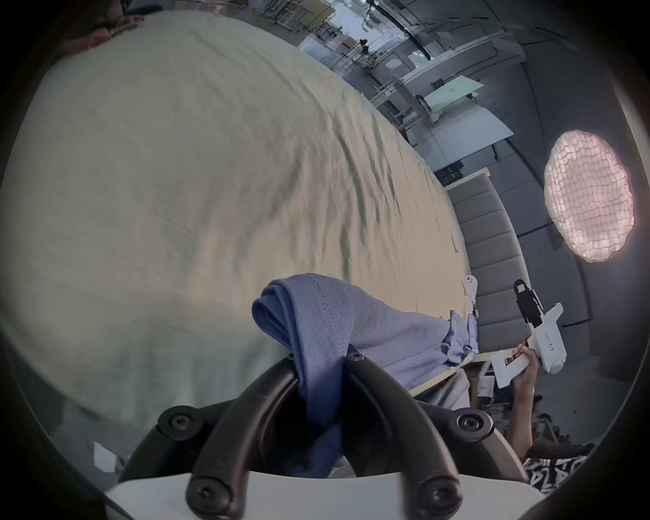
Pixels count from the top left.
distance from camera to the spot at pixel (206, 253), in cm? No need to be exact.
~14 cm

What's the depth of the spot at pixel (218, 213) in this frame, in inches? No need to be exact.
~6 in

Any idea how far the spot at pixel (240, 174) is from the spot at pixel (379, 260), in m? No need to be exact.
~0.22 m

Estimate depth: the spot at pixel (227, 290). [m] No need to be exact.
~0.14 m

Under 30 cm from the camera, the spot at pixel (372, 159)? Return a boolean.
False

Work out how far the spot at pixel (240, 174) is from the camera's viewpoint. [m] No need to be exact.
~0.18 m

